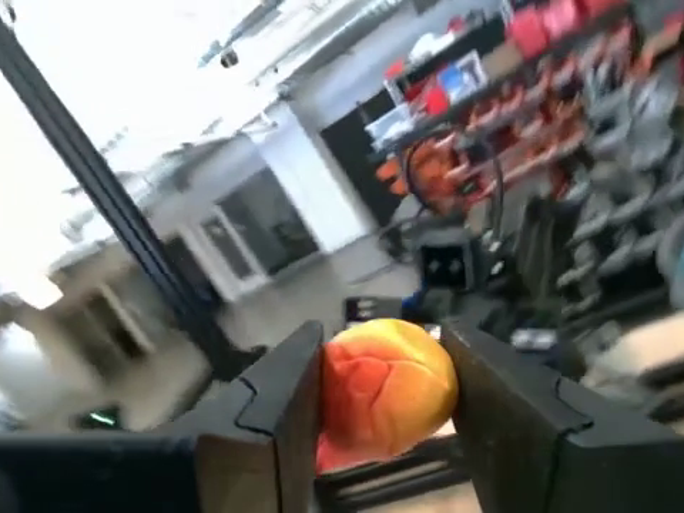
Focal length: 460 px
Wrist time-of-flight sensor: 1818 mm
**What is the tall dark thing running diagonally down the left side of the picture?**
A dark pole or post

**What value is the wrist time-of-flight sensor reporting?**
The wrist time-of-flight sensor reads 1818 mm.

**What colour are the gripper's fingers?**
The gripper's fingers are black or dark grey.

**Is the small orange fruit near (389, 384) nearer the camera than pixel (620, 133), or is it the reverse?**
small orange fruit near (389, 384)

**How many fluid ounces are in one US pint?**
16 US fluid ounces

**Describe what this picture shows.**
A dark two-fingered gripper holds a rounded orange, yellow and red object in a tilted, blurry view of a large indoor room with cluttered shelves on the right.

